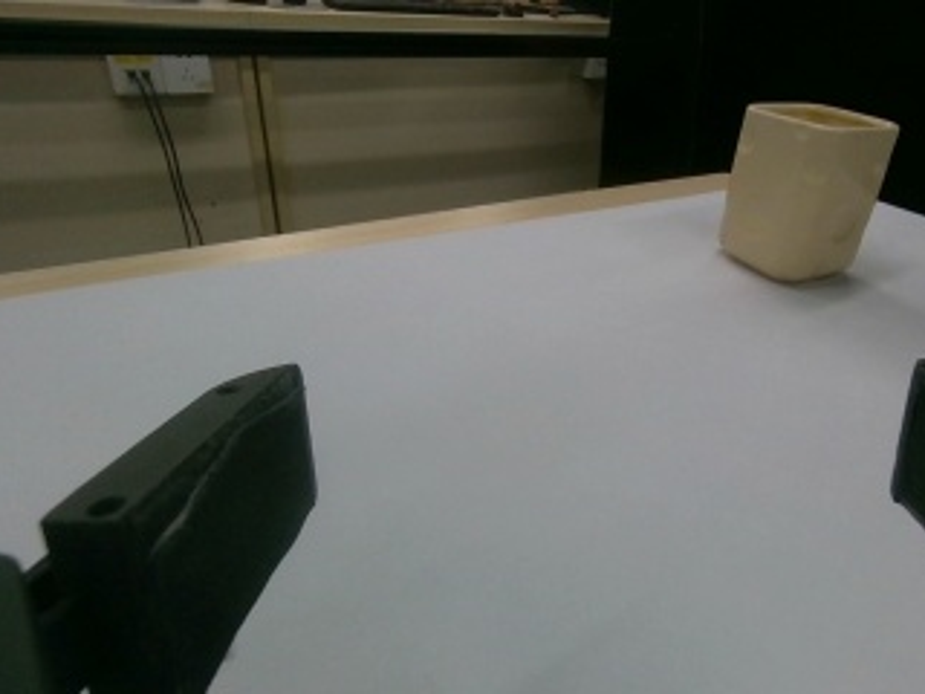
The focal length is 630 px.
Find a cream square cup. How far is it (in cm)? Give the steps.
Location: (813, 148)
Endpoints: (733, 175), (870, 209)
Span in the image = sqrt((870 - 733)^2 + (209 - 175)^2) = 141 px
True span ≈ 9.5 cm
Depth = focal length * true span / span in the image = 630 * 9.5 / 141 = 42.4 cm
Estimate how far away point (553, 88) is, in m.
1.72
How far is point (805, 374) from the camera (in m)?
0.34
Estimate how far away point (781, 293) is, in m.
0.43
